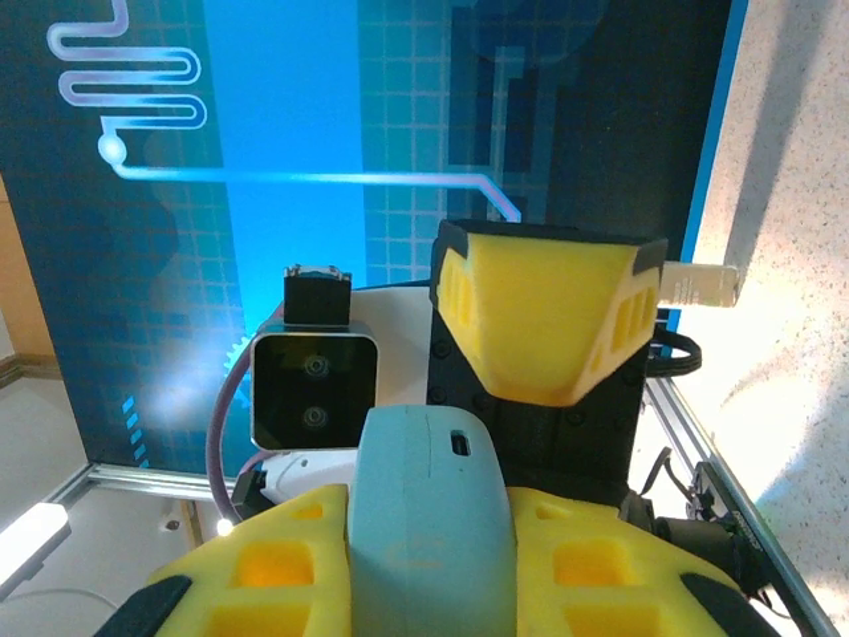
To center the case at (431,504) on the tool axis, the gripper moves 0.1cm to the left and 1.5cm up.
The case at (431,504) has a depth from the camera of 7.5cm.
